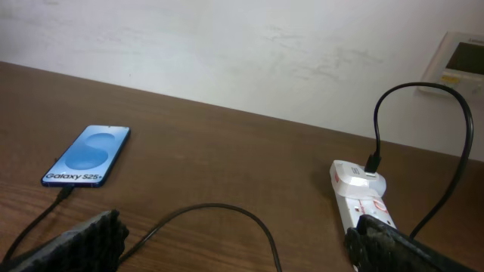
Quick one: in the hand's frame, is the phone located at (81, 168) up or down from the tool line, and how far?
Down 11.3 centimetres.
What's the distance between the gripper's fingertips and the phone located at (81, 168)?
33.0 centimetres.
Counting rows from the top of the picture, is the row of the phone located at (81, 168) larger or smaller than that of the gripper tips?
Smaller.
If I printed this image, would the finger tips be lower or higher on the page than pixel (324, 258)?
Higher.
